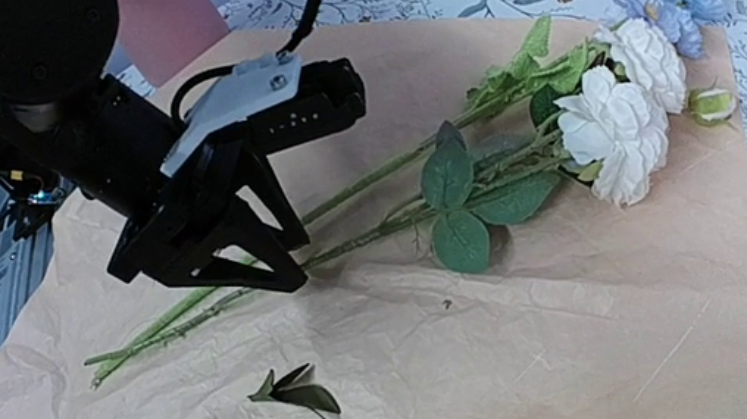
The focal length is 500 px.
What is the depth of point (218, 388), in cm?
29.5
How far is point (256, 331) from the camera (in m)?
0.310
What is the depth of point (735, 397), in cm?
16.5
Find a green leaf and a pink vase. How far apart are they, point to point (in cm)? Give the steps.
Green leaf: at (460, 235), depth ≈ 27.9 cm
Pink vase: at (169, 22), depth ≈ 49.1 cm
Offset in the image plane ≈ 35.3 cm
Depth offset = 49.1 − 27.9 = 21.2 cm
Total distance = √(offset in the image plane² + depth offset²) = √(35.3² + 21.2²) = 41.2 cm
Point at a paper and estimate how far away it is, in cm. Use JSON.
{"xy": [597, 362], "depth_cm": 22.1}
